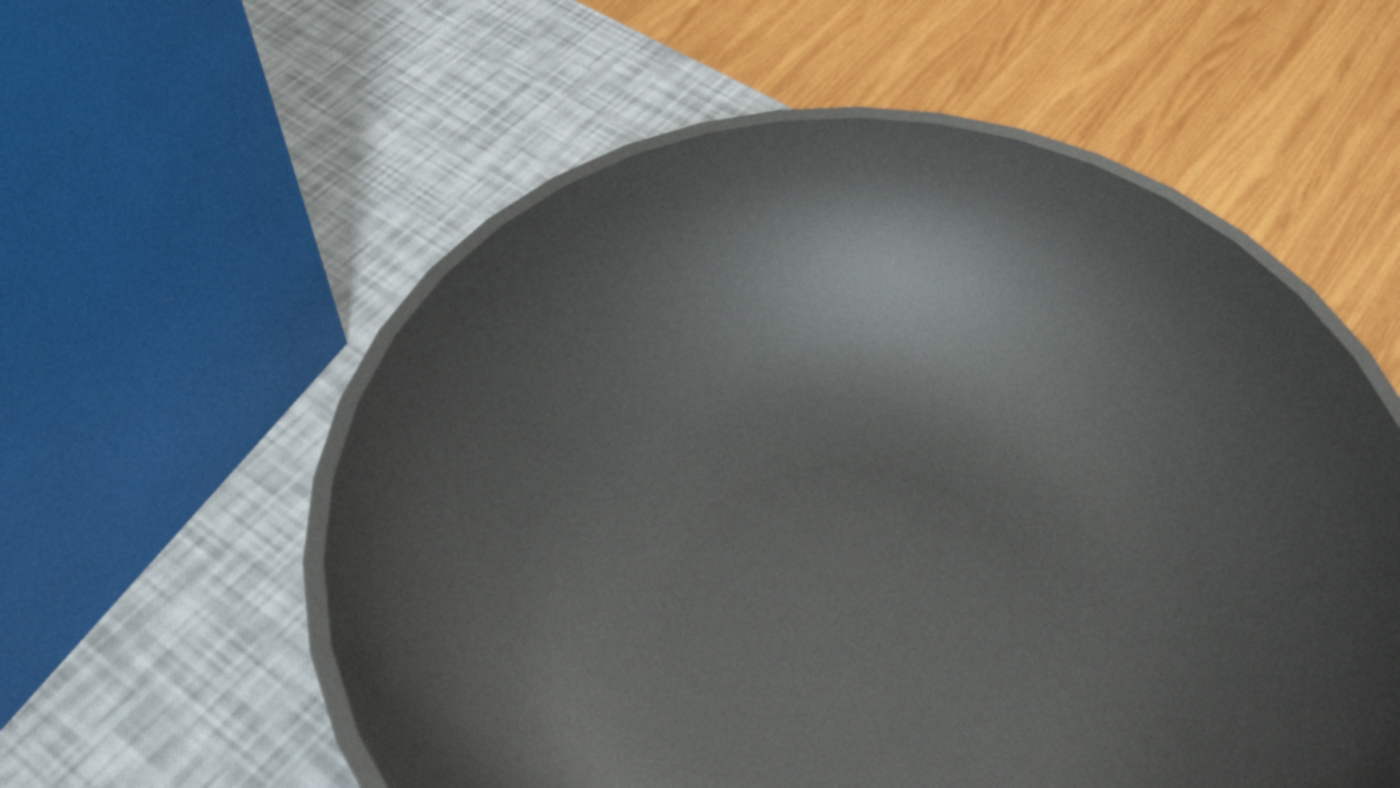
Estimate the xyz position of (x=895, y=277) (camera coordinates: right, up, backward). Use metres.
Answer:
(0.037, 0.022, -0.283)

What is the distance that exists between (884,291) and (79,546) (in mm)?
150

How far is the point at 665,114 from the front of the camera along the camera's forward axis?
33.8 cm

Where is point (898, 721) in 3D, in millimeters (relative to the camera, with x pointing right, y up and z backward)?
(33, -54, -243)

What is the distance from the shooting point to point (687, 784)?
23.7 cm

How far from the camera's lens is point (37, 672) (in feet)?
0.821

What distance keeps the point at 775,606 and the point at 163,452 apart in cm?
11.0

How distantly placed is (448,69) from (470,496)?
13.6 centimetres

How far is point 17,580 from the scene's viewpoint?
23.7 centimetres

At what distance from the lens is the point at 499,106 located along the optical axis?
34.0 cm

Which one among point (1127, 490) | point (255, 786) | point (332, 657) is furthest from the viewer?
point (1127, 490)

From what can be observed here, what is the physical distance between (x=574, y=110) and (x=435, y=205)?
0.137 ft

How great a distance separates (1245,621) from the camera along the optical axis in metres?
0.242

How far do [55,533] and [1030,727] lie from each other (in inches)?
6.38

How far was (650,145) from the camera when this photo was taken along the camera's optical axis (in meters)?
0.267

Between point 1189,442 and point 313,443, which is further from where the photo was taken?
point 313,443

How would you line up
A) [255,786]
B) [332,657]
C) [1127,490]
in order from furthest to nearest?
[1127,490] > [255,786] > [332,657]

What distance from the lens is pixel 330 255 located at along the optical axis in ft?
1.025

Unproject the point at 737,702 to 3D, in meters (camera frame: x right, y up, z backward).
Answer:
(0.006, -0.051, -0.246)

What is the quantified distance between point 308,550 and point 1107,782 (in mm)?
129

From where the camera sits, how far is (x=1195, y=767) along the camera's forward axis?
23.0cm
